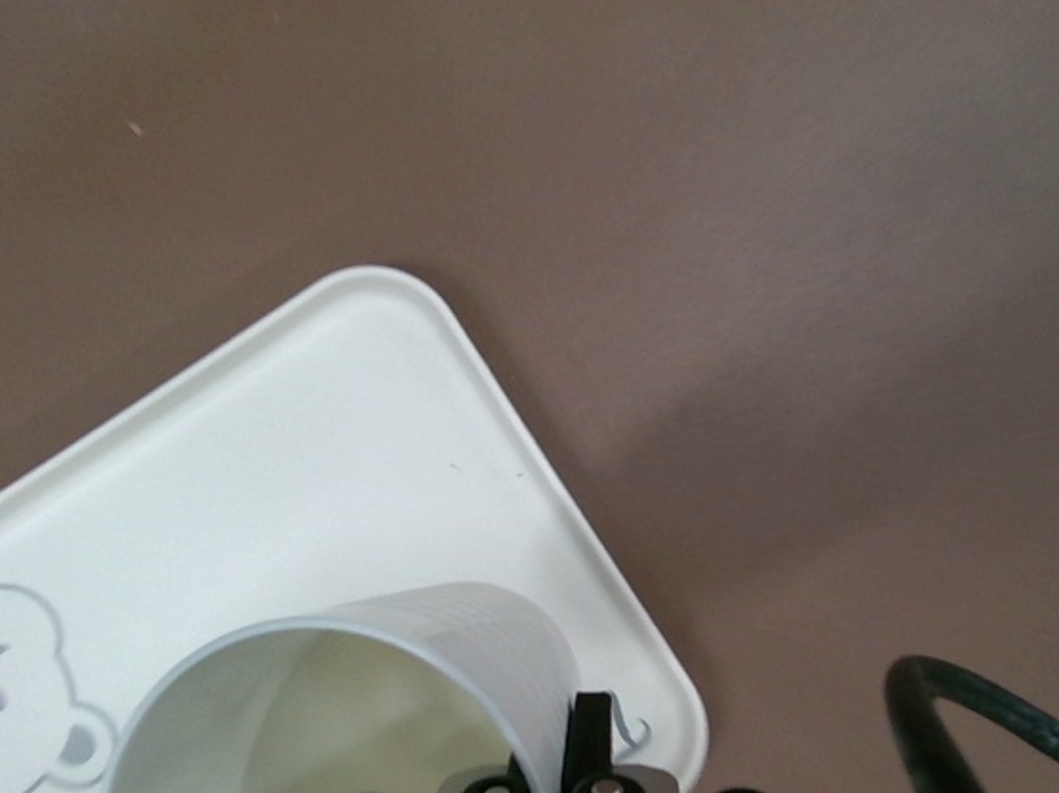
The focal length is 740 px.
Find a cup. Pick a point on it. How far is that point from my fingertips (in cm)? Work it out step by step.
Where the fingertips would meet: at (567, 731), depth: about 16.4 cm
Cup: at (396, 692), depth: about 19.4 cm
Ahead = object depth - fingertip depth = 19.4 - 16.4 = 3.0 cm
Right of the fingertips: about -4.7 cm
Down from the fingertips: about 0.1 cm
Total distance = sqrt(ahead^2 + right^2 + down^2) = sqrt(3.0^2 + (-4.7)^2 + 0.1^2) = 5.6 cm
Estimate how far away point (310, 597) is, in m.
0.268
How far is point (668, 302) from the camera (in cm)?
26.8
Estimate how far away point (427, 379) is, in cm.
26.4
